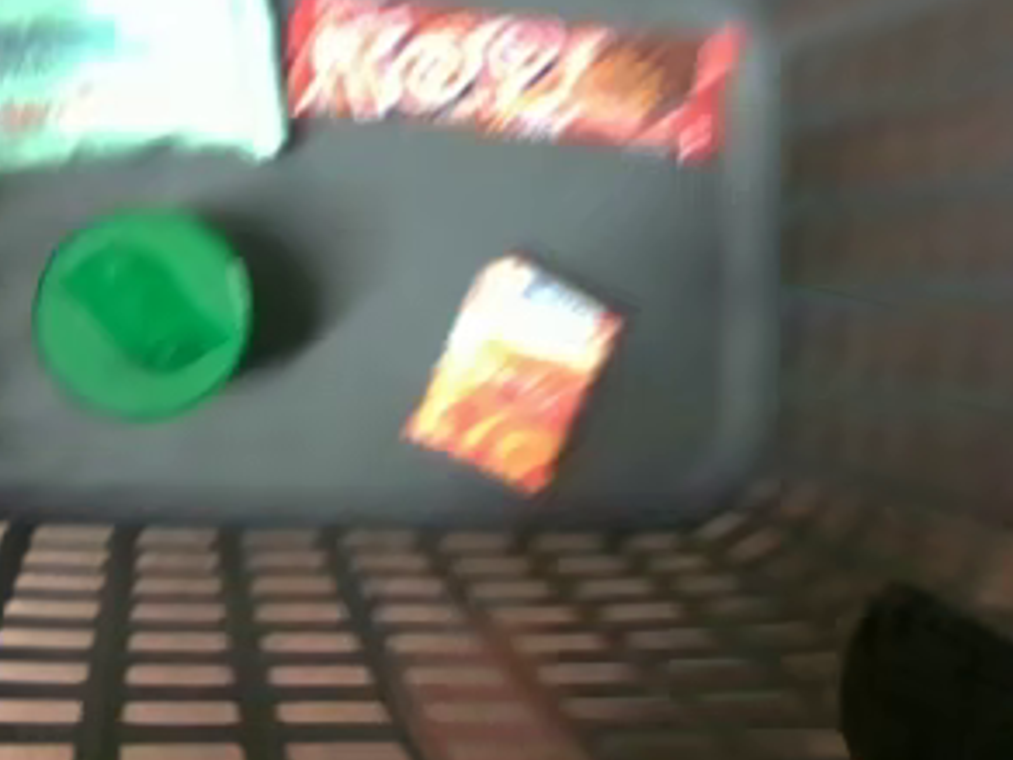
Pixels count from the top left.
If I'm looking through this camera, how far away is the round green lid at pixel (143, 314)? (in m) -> 0.338 meters
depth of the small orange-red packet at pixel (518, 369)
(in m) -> 0.413 meters
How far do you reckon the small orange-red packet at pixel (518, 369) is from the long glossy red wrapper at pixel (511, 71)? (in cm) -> 11.3 centimeters
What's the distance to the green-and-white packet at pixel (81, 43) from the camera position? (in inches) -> 15.7 inches
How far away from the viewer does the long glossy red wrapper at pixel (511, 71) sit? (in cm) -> 43.1 centimeters
